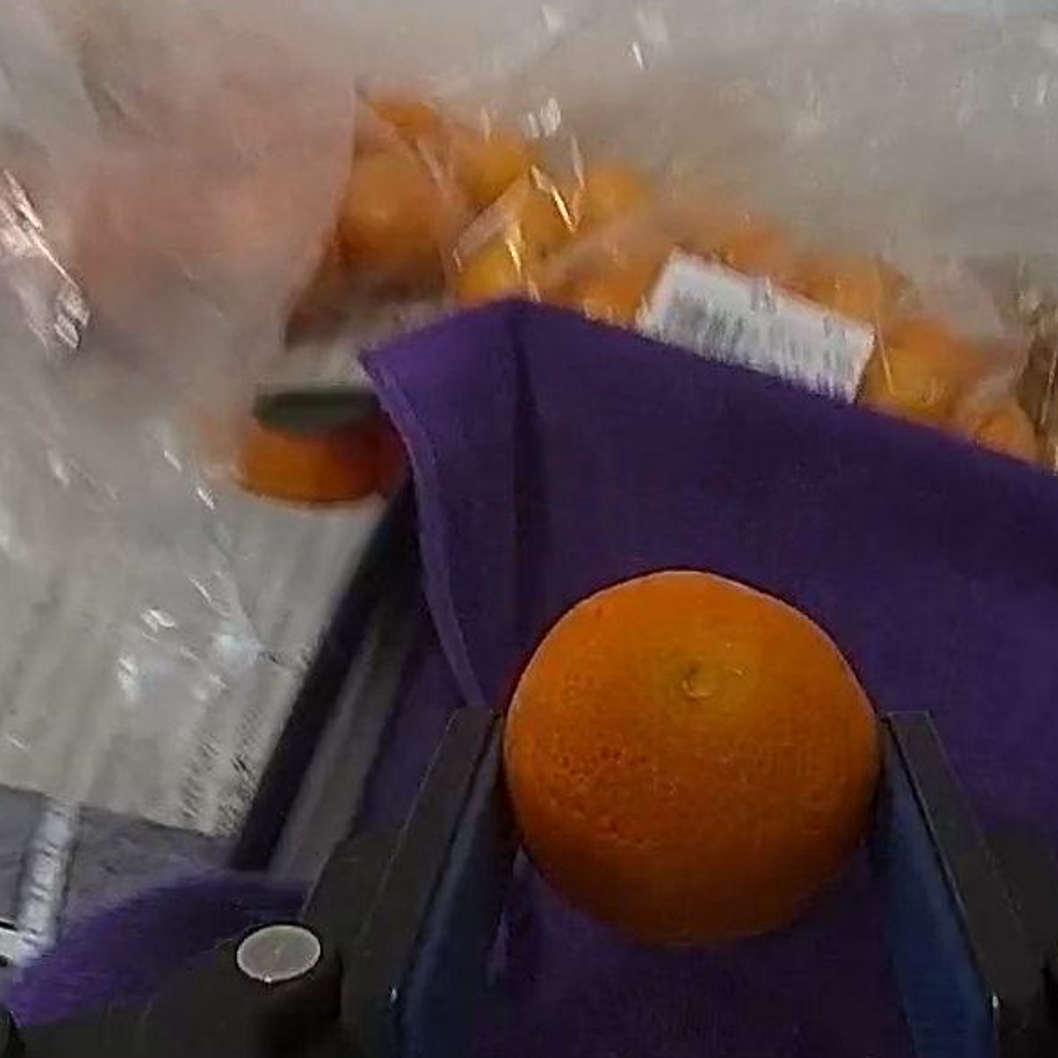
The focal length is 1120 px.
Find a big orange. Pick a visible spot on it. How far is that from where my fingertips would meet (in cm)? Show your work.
Where the fingertips would meet: at (688, 747), depth: about 13.1 cm
Big orange: at (691, 740), depth: about 10.1 cm
Ahead = object depth - fingertip depth = 10.1 - 13.1 = -3.0 cm
Right of the fingertips: about 0.0 cm
Down from the fingertips: about -0.8 cm
Total distance = sqrt(ahead^2 + right^2 + down^2) = sqrt((-3.0)^2 + 0.0^2 + (-0.8)^2) = 3.1 cm
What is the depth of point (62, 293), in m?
0.191
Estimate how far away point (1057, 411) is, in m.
0.308
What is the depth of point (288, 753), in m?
0.151
